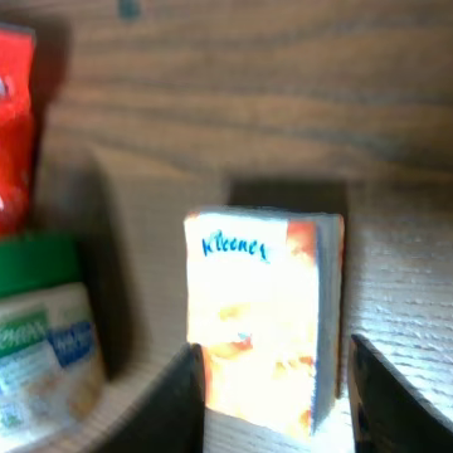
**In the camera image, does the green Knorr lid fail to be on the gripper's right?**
yes

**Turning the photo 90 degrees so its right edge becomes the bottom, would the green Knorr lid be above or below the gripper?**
above

